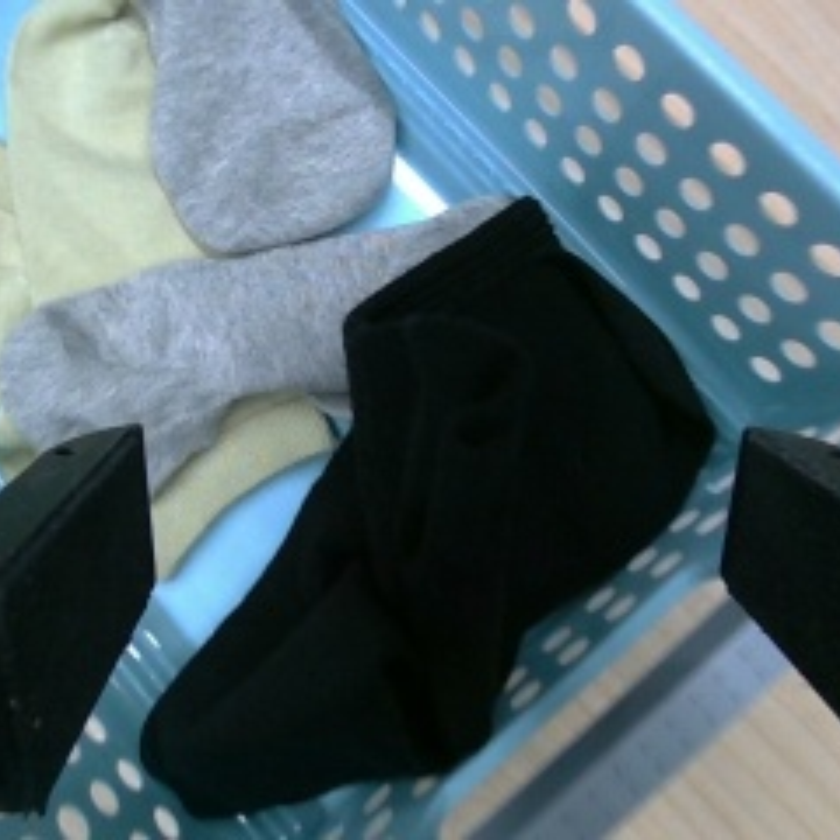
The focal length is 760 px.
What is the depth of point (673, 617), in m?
0.16
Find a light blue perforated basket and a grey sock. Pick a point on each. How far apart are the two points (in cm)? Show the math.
Light blue perforated basket: at (579, 103), depth ~ 18.9 cm
Grey sock: at (274, 113), depth ~ 22.9 cm
Offset across the image ~ 8.2 cm
Depth offset = 22.9 - 18.9 = 4.0 cm
Distance = sqrt(offset across the image**2 + depth offset**2) = sqrt(8.2**2 + 4.0**2) = 9.1 cm
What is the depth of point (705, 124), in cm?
16.0
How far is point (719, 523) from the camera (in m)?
0.18
